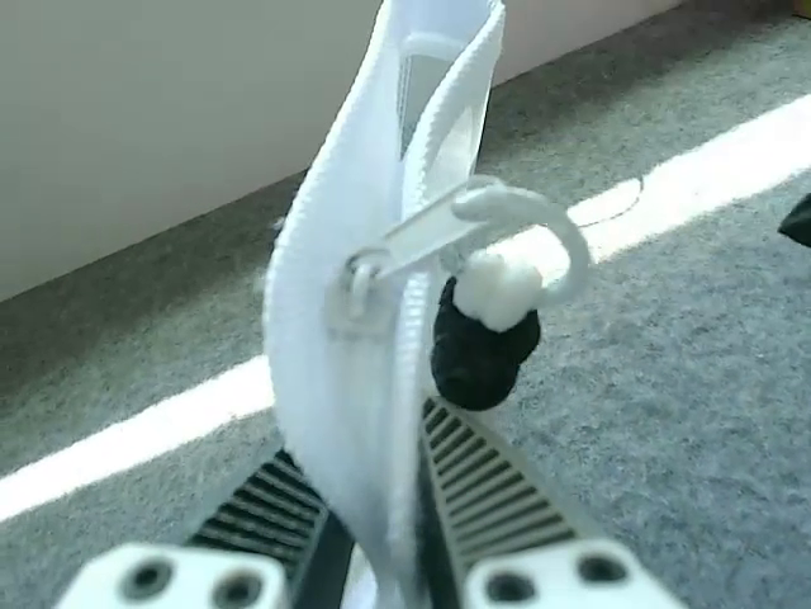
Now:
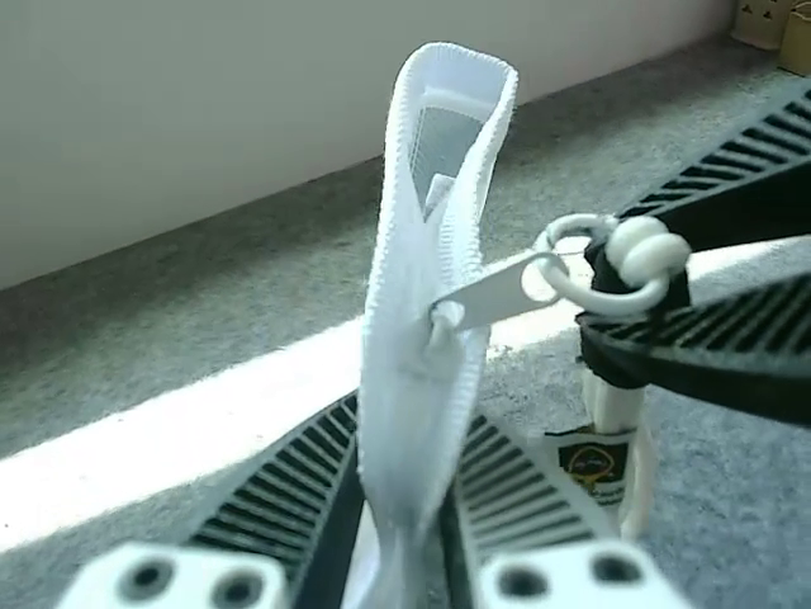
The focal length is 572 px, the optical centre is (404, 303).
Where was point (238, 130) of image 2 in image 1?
[227, 120]
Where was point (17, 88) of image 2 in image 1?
out of view
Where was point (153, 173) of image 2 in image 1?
[143, 172]
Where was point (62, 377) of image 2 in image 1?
[62, 389]
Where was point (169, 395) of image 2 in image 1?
[169, 400]
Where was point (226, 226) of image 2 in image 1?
[222, 222]
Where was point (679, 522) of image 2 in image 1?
[717, 508]
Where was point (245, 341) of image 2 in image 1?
[245, 341]
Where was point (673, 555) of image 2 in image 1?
[713, 544]
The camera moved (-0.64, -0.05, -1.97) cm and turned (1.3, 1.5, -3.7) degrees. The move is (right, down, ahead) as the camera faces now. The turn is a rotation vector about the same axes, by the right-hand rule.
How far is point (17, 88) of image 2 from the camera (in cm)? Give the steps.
Match in image 1: out of view, so can't triangulate
Depth by eye: about 40.5 cm
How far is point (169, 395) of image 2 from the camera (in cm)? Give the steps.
Match in image 1: (169, 400)
Lens distortion: small
Without the rotation = (169, 400) rotated by (-1.3, -1.5, 3.7) degrees = (144, 398)
Parallax in x = 144 - 169 = -25 px
Pixels from centre = 144 - 404 = -260 px
Depth = (focal length * move right - pixels from centre * move ahead) / parallax = (572 * (-0.64) - (-260) * (-1.97)) / (-25) = (-366.08 - 512.2) / (-25) = -878.28 / (-25) = 35.1 cm
